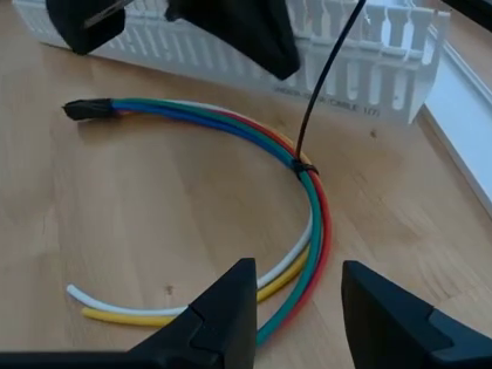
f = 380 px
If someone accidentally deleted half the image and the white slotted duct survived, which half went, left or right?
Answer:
Left
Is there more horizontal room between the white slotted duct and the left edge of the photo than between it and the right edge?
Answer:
Yes
